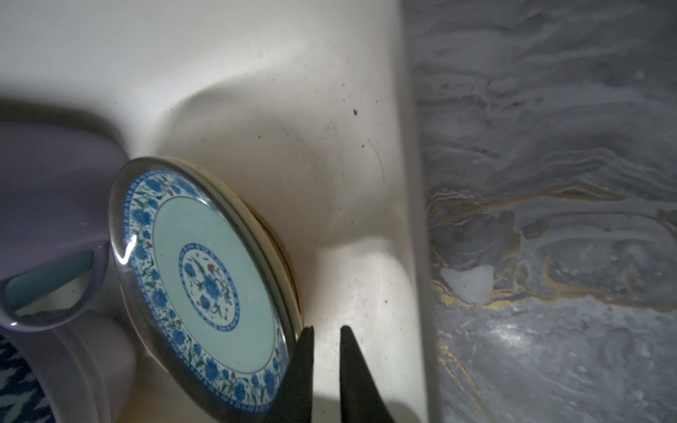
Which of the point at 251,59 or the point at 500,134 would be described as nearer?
the point at 500,134

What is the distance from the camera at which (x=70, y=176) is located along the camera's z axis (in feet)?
0.468

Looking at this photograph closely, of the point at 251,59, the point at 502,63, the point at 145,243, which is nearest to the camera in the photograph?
the point at 502,63

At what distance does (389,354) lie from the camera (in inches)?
5.07

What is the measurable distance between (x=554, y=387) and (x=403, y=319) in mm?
68

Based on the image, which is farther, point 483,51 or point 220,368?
point 220,368

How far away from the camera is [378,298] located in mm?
125

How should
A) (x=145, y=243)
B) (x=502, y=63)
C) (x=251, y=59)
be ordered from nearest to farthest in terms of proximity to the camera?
(x=502, y=63), (x=251, y=59), (x=145, y=243)

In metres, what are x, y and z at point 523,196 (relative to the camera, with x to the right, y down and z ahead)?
(0.081, -0.003, 0.097)

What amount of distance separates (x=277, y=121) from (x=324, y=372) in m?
0.142

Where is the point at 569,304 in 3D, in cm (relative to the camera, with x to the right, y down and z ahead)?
(10.1, 3.8, 9.8)

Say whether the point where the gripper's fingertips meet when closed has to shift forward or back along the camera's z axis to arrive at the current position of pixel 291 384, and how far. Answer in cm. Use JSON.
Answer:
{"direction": "back", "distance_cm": 2.9}

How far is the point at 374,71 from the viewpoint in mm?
105

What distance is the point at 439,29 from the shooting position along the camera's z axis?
0.096 m

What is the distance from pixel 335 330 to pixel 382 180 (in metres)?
0.086

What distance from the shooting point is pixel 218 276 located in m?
0.137

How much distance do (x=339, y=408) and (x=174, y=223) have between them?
5.72 inches

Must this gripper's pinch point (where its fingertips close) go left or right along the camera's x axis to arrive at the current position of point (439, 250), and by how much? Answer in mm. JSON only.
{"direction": "right", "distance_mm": 55}

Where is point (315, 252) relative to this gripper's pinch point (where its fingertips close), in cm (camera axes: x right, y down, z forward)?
(-0.5, -2.6, 3.8)

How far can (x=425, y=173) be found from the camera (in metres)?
0.108

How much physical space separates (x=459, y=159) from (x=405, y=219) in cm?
3.4

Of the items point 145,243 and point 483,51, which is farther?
point 145,243

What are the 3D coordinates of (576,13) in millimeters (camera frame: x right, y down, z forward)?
(87, -62, 82)

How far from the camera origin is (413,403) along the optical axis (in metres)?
0.128

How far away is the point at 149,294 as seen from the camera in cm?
16.2

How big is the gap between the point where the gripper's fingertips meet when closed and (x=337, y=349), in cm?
5.5

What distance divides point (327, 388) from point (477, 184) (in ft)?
0.460
